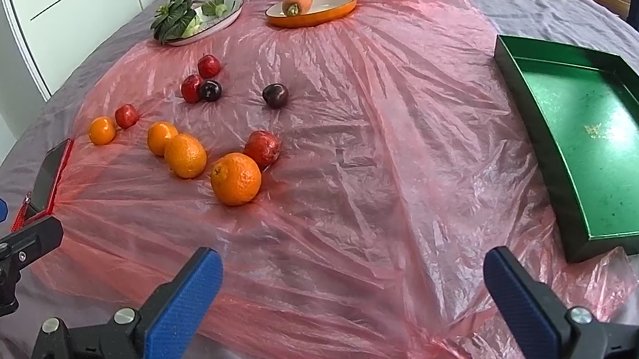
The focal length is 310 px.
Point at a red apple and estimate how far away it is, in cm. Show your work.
Pixel: (261, 147)
Opposite edges: (250, 134), (276, 161)
Apparent span = sqrt((276 - 250)^2 + (161 - 134)^2) = 37 px
Physical span ≈ 3.4 cm
Distance = focal length * physical span / apparent span = 310 * 3.4 / 37 = 28.5 cm
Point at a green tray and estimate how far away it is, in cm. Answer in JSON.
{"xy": [614, 143], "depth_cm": 24.5}
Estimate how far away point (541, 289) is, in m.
0.073
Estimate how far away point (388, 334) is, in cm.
15.4
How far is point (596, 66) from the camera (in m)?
0.342
